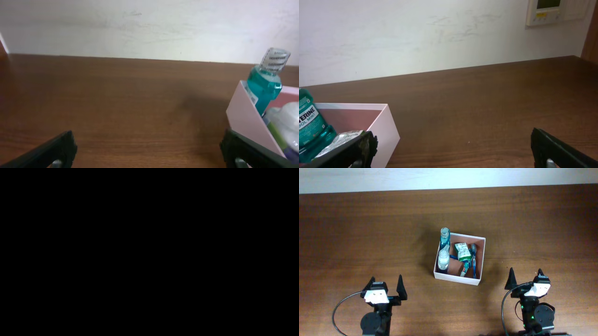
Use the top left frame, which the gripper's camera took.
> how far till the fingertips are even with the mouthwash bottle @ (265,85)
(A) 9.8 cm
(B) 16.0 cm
B
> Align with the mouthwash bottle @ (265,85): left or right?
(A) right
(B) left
A
